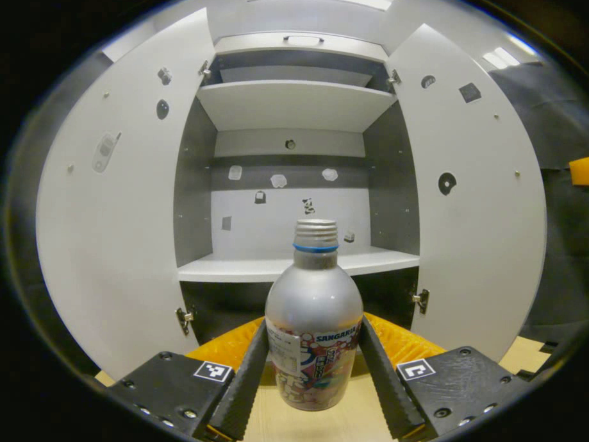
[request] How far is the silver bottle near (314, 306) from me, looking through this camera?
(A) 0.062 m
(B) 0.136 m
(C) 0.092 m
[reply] C
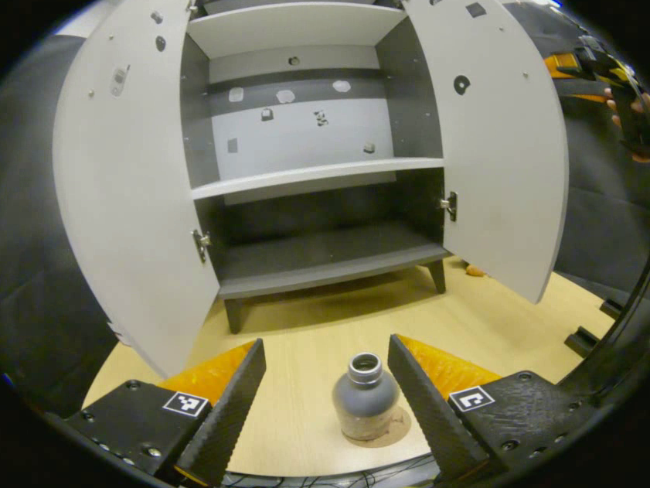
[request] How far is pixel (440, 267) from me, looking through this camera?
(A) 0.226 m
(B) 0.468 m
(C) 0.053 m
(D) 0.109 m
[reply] B
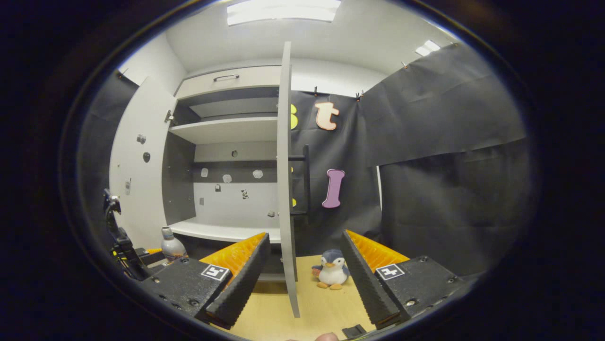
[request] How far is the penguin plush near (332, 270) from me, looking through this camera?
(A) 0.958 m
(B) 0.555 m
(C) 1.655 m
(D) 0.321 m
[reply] B
